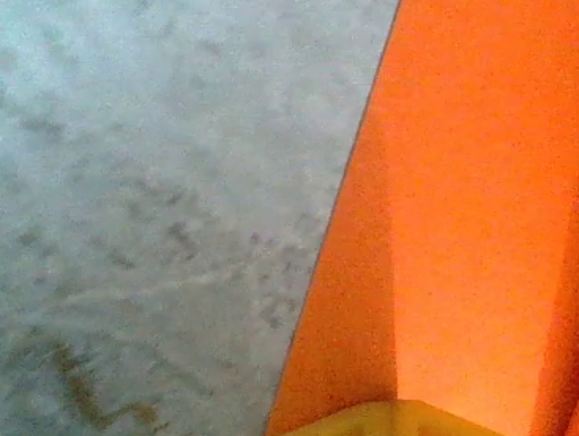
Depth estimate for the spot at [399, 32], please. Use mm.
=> 67 millimeters
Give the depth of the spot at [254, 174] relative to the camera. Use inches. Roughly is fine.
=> 3 inches
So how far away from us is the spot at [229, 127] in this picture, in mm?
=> 63 millimeters
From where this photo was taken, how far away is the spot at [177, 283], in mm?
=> 68 millimeters
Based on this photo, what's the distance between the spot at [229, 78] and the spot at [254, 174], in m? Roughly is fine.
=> 0.01 meters
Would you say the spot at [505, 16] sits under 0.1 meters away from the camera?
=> yes
